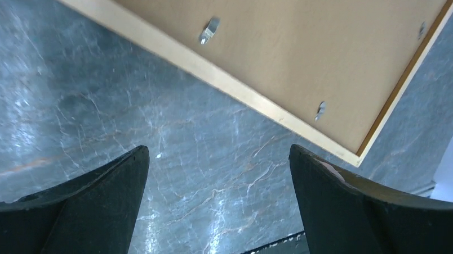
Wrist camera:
- how much do we shift the wrist sideways to center the fingers on the brown backing board near x=316, y=42
Give it in inches.
- Right 3.9in
- How far left or right should I steer the arm to line up with the small metal clip near x=208, y=33? Give it in inches.
- Left 0.3in
- how much further forward from fingertips to the small metal clip near x=208, y=33
Give it in inches.
- 3.5in
- Along the tool's pointing axis, how far past the tip is the brown backing board near x=316, y=42? Give it in inches.
- 5.4in
